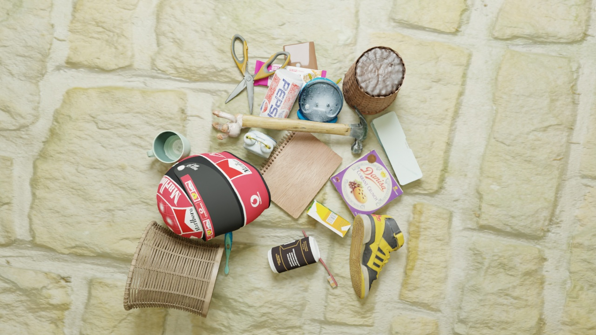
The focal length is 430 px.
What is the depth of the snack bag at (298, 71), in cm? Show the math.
Opposite edges: (254, 72), (326, 76)
True size parallel to the image plane ≈ 19.6 cm
Size in pixels = √((326 − 254)² + (76 − 72)²) = 72 px
Depth = focal length × true size / size in pixels = 430 × 19.6 / 72 = 117.1 cm
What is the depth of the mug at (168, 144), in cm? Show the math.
Opposite edges: (147, 151), (190, 151)
True size parallel to the image plane ≈ 11.4 cm
Size in pixels = 190 − 147 = 43 px
Depth = focal length × true size / size in pixels = 430 × 11.4 / 43 = 114.0 cm
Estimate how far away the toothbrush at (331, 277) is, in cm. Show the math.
Opposite edges: (301, 230), (336, 287)
True size parallel to the image plane ≈ 18.5 cm
Size in pixels = √((336 − 301)² + (287 − 230)²) = 67 px
Depth = focal length × true size / size in pixels = 430 × 18.5 / 67 = 118.7 cm
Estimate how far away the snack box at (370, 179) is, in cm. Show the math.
Opposite edges: (343, 200), (389, 170)
True size parallel to the image plane ≈ 14.8 cm
Size in pixels = √((389 − 343)² + (200 − 170)²) = 55 px
Depth = focal length × true size / size in pixels = 430 × 14.8 / 55 = 115.7 cm
